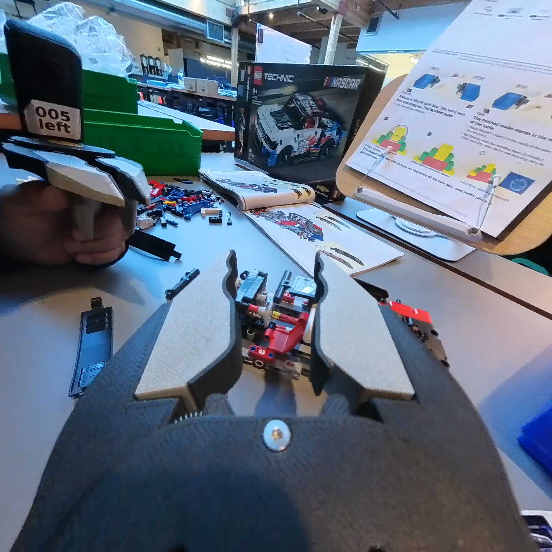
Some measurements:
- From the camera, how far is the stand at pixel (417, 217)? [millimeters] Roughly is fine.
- approx. 387 mm
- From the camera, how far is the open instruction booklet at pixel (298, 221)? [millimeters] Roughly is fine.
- approx. 454 mm
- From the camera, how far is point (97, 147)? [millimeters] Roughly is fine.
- approx. 240 mm
